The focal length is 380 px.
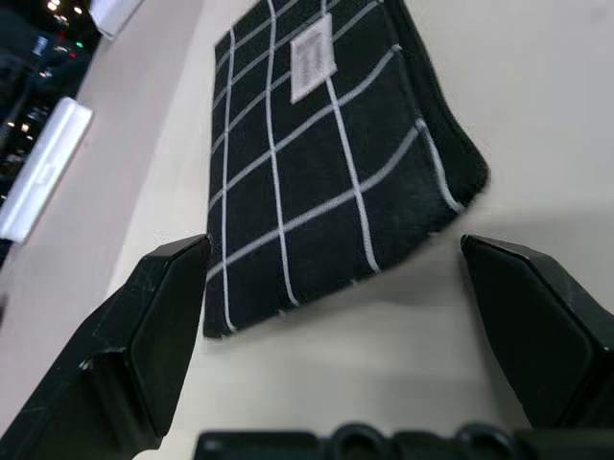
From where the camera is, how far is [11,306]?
1.453ft

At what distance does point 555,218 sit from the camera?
0.096 m

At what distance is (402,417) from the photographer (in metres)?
0.102

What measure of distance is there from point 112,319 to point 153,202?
220mm

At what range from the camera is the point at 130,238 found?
273 millimetres

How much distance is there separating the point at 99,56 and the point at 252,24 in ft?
1.809

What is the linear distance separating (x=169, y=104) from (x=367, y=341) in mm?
280

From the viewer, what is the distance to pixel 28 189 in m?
0.472

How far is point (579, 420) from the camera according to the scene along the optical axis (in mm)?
64

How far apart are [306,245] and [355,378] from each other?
4.8cm

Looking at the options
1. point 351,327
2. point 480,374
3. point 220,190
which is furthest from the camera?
point 220,190

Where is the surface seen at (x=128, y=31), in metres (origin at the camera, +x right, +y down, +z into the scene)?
(-0.262, -0.294, 0.549)

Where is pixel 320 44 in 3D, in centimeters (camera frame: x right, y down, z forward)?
(0.6, -8.5, 17.1)

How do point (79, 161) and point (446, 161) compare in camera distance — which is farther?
point (79, 161)

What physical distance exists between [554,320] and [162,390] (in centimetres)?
7.3

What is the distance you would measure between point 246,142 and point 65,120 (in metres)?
0.408

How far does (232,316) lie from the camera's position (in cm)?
15.2

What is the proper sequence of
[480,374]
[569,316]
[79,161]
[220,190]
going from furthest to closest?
[79,161], [220,190], [480,374], [569,316]

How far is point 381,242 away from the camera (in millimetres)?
116

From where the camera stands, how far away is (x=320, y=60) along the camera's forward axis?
0.167m

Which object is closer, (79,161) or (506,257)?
(506,257)

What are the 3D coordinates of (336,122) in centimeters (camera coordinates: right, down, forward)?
(1.1, -4.2, 14.6)

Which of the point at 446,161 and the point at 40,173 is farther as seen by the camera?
the point at 40,173
